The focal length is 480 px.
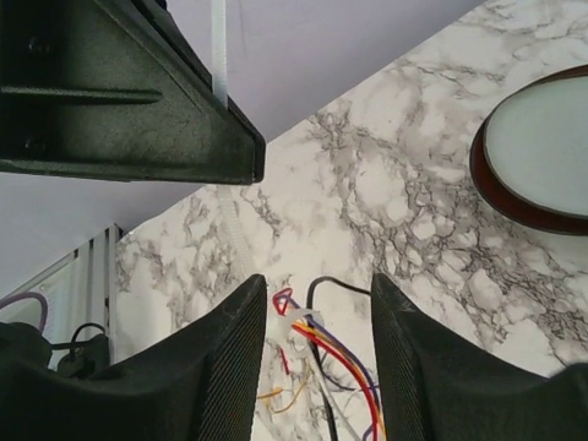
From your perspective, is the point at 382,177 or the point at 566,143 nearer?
the point at 566,143

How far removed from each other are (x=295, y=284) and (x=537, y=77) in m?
0.343

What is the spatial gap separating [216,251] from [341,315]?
210 millimetres

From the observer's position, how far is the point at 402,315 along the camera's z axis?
10.4 cm

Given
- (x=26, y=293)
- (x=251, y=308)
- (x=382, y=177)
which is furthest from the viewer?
(x=26, y=293)

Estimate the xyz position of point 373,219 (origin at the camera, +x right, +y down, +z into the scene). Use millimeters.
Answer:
(82, -1, 495)

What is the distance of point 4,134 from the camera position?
14.7cm

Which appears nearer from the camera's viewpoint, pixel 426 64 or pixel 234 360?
pixel 234 360

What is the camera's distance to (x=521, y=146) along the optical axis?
0.428 meters

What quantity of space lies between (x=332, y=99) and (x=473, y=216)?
1.155 feet

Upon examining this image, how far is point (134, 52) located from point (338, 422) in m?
0.325

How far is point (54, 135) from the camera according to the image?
0.497ft

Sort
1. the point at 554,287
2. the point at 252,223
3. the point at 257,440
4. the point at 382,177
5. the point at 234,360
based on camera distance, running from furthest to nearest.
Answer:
the point at 252,223, the point at 382,177, the point at 257,440, the point at 554,287, the point at 234,360

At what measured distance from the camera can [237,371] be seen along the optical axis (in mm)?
96

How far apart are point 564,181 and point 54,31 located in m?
0.379

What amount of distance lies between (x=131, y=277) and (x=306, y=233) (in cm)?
26.2

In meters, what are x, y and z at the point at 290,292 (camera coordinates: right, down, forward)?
(-0.002, 0.073, 0.489)

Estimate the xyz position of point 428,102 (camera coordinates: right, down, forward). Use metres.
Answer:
(0.162, -0.143, 0.573)

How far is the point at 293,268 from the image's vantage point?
508 millimetres

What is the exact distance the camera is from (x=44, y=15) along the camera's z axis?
0.150m

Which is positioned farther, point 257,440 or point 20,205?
point 20,205

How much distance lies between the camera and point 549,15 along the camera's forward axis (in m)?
0.564

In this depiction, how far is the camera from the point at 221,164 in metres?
0.130
